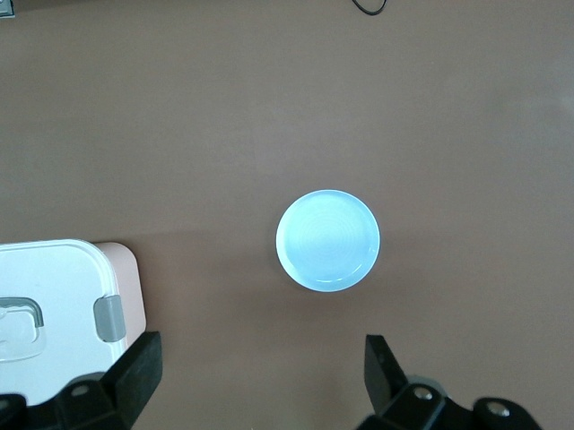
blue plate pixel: (327, 240)
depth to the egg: No egg in view
